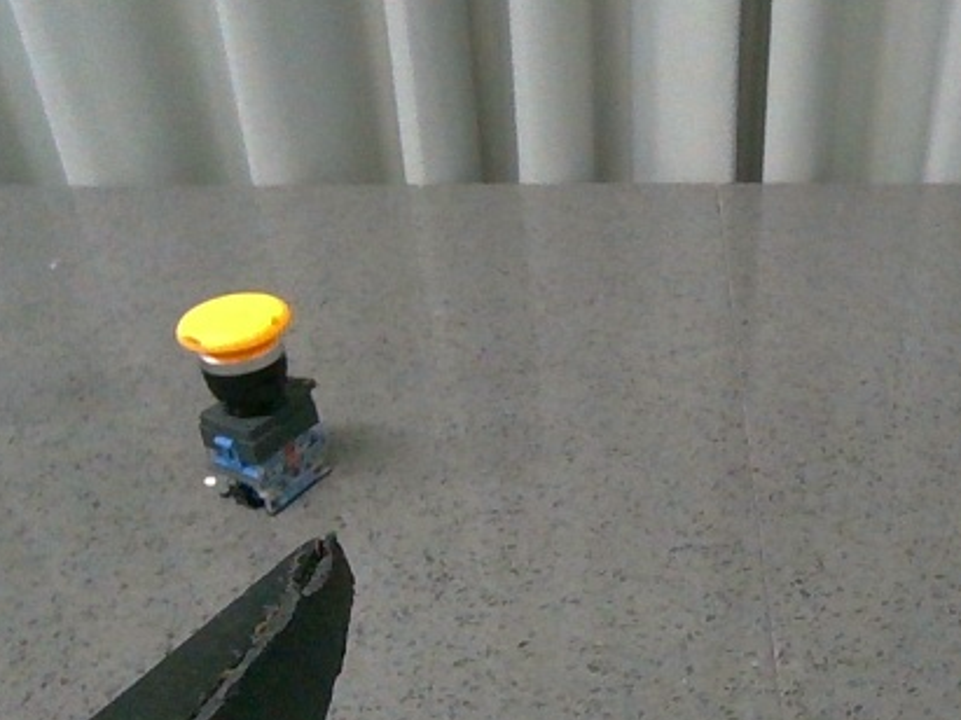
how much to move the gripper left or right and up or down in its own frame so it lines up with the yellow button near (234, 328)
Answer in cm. Shift 14.3 centimetres to the left and 8.4 centimetres down.
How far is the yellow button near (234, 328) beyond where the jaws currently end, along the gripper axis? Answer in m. Approx. 0.206 metres.
